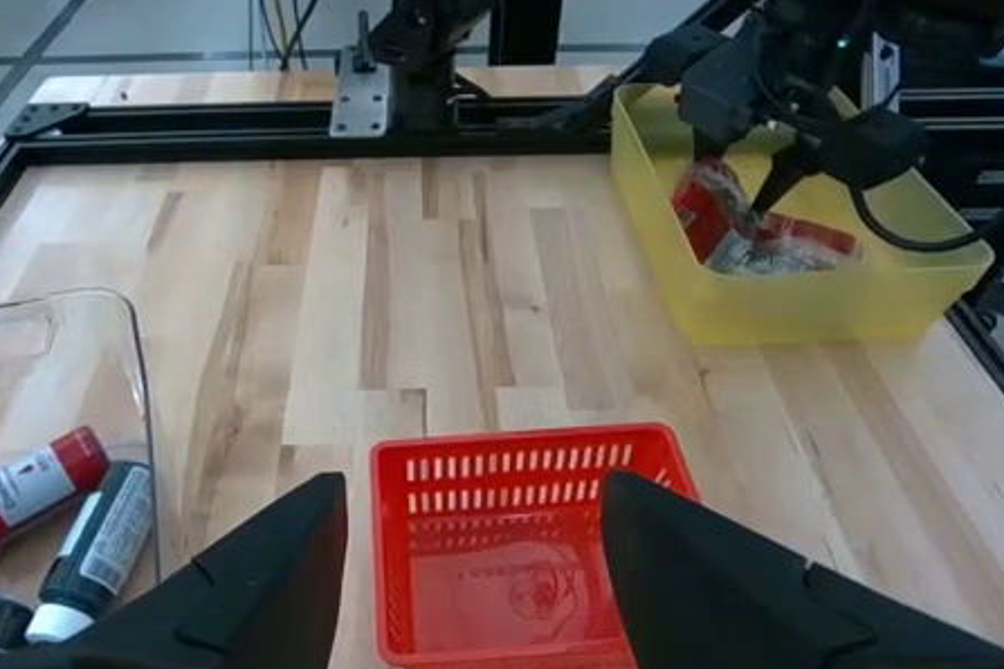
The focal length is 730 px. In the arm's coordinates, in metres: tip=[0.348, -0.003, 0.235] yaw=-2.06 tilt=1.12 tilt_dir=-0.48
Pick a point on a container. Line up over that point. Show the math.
Container: pixel (497, 609)
Going straight down, the gripper lands: below the picture
Error right in the picture ≈ 0.025 m
Error up in the picture ≈ 0.102 m
Picture right, in the arm's axes = (cos(yaw), sin(yaw)) = (cos(-2.06), sin(-2.06)) = (-0.470, -0.883)
Picture up, in the arm's axes = (-sin(yaw), cos(yaw)) = (0.883, -0.470)
Move = error right × picture right + error up × picture up = 0.025 × (-0.470, -0.883) + 0.102 × (0.883, -0.470) = (0.078, -0.070) m
Goal = tip + move = (0.348, -0.003) + (0.078, -0.070) = (0.426, -0.073) m
Distance to move = √(0.078² + (-0.070)²) = 0.105 m
Lined up to begin with (within 0.02 m)? 0.105 ≥ 0.02, so no
